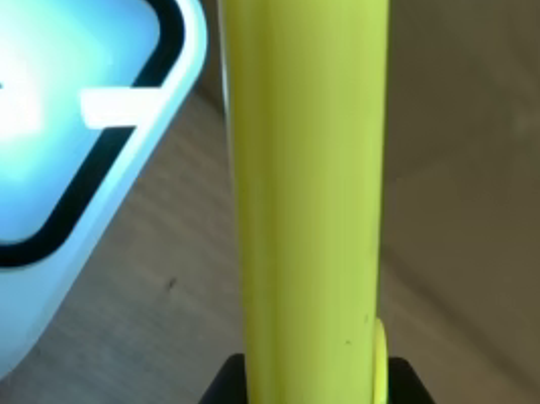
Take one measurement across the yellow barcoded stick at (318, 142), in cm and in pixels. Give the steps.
Actual size: about 1.4 cm
Edge pixels: (231, 142), (381, 142)
Size in pixels = 381 - 231 = 150 px
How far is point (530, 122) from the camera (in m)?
0.21
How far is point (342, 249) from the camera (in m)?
0.06
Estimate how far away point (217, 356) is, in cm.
24.5
